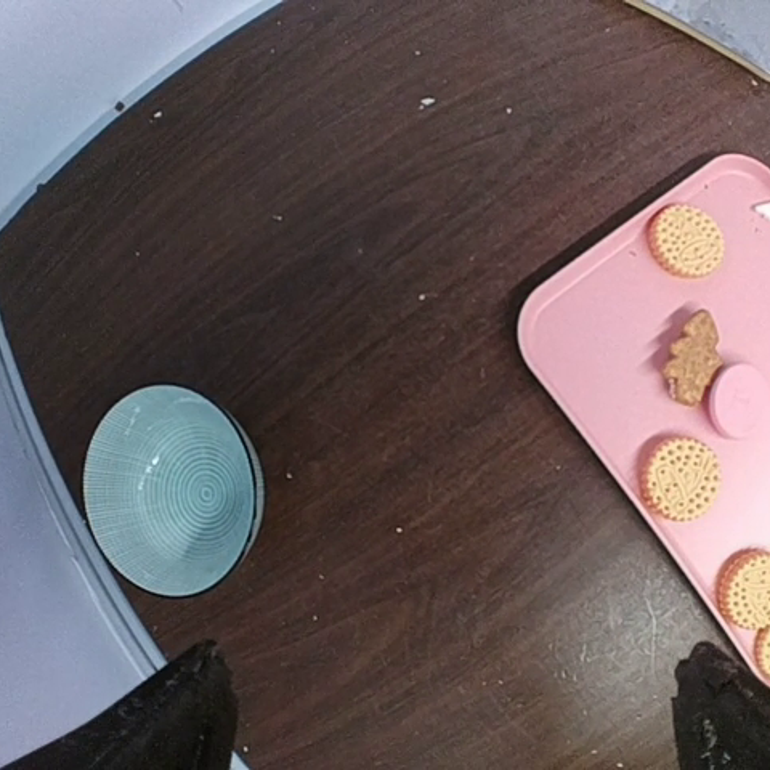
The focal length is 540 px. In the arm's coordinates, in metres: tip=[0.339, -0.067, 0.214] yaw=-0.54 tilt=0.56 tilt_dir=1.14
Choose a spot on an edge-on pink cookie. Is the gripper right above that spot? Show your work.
Edge-on pink cookie: at (740, 393)
Going straight down, the gripper lands at: (479, 545)
Gap right in the image ≈ 0.153 m
Gap up in the image ≈ 0.083 m
Image right, in the arm's axes = (cos(yaw), sin(yaw)) = (cos(-0.54), sin(-0.54)) = (0.858, -0.514)
Image up, in the arm's axes = (-sin(yaw), cos(yaw)) = (0.514, 0.858)
Move = gap right · image right + gap up · image up = 0.153 · (0.858, -0.514) + 0.083 · (0.514, 0.858) = (0.174, -0.007) m
New position = tip + move = (0.339, -0.067) + (0.174, -0.007) = (0.513, -0.074) m
Distance to move = √(0.174² + (-0.007)²) = 0.174 m
Lined up (within 0.02 m)? 0.174 ≥ 0.02, so no
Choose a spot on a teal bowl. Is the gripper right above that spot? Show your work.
Teal bowl: at (172, 480)
Going straight down, the gripper lands at: (479, 545)
Gap right in the image ≈ -0.175 m
Gap up in the image ≈ 0.031 m
Image right, in the arm's axes = (cos(yaw), sin(yaw)) = (cos(-0.54), sin(-0.54)) = (0.858, -0.514)
Image up, in the arm's axes = (-sin(yaw), cos(yaw)) = (0.514, 0.858)
Move = gap right · image right + gap up · image up = -0.175 · (0.858, -0.514) + 0.031 · (0.514, 0.858) = (-0.134, 0.117) m
New position = tip + move = (0.339, -0.067) + (-0.134, 0.117) = (0.205, 0.050) m
Distance to move = √((-0.134)² + 0.117²) = 0.178 m
Lined up (within 0.02 m)? 0.178 ≥ 0.02, so no
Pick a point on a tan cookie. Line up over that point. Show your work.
Tan cookie: at (685, 239)
Going straight down, the gripper lands at: (479, 545)
Gap right in the image ≈ 0.125 m
Gap up in the image ≈ 0.176 m
Image right, in the arm's axes = (cos(yaw), sin(yaw)) = (cos(-0.54), sin(-0.54)) = (0.858, -0.514)
Image up, in the arm's axes = (-sin(yaw), cos(yaw)) = (0.514, 0.858)
Move = gap right · image right + gap up · image up = 0.125 · (0.858, -0.514) + 0.176 · (0.514, 0.858) = (0.198, 0.087) m
New position = tip + move = (0.339, -0.067) + (0.198, 0.087) = (0.537, 0.020) m
Distance to move = √(0.198² + 0.087²) = 0.216 m
Lined up before moving (within 0.02 m)? 0.216 ≥ 0.02, so no
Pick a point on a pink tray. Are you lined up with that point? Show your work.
Pink tray: at (600, 324)
Going straight down, the gripper lands at: (479, 545)
Gap right in the image ≈ 0.070 m
Gap up in the image ≈ 0.125 m
Image right, in the arm's axes = (cos(yaw), sin(yaw)) = (cos(-0.54), sin(-0.54)) = (0.858, -0.514)
Image up, in the arm's axes = (-sin(yaw), cos(yaw)) = (0.514, 0.858)
Move = gap right · image right + gap up · image up = 0.070 · (0.858, -0.514) + 0.125 · (0.514, 0.858) = (0.124, 0.071) m
New position = tip + move = (0.339, -0.067) + (0.124, 0.071) = (0.463, 0.004) m
Distance to move = √(0.124² + 0.071²) = 0.143 m
Lined up (within 0.02 m)? 0.143 ≥ 0.02, so no
